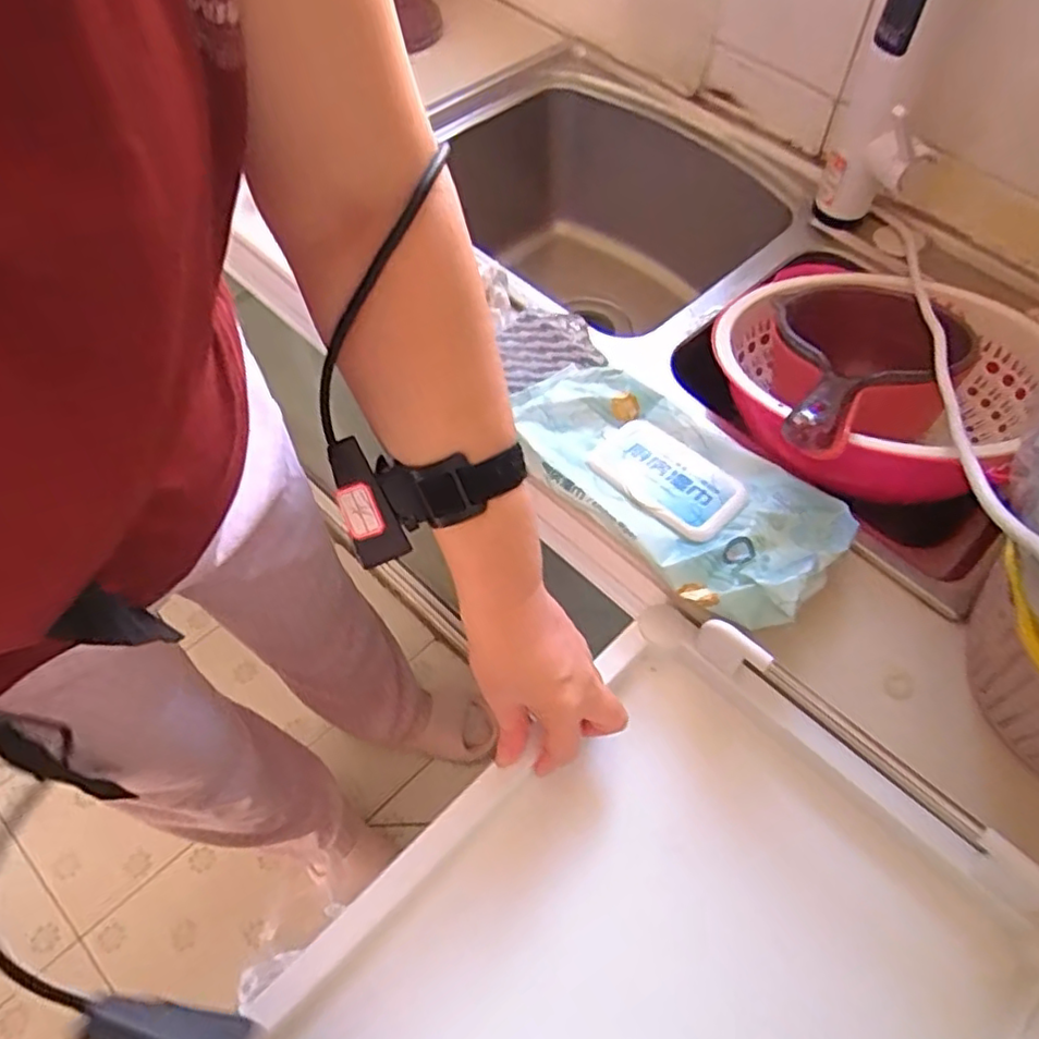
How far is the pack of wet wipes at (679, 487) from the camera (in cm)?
52.7
